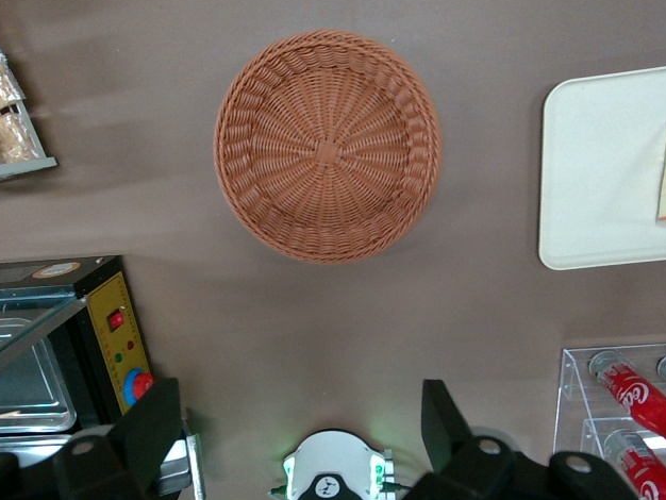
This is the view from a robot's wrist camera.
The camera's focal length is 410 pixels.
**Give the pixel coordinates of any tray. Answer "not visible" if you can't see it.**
<599, 175>

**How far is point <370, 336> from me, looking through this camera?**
67.6 centimeters

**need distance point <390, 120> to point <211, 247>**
32.8 centimeters

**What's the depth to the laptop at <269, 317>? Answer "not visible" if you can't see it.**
not visible

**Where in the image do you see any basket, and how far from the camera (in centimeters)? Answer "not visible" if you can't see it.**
<326, 146>, 56.6 centimeters

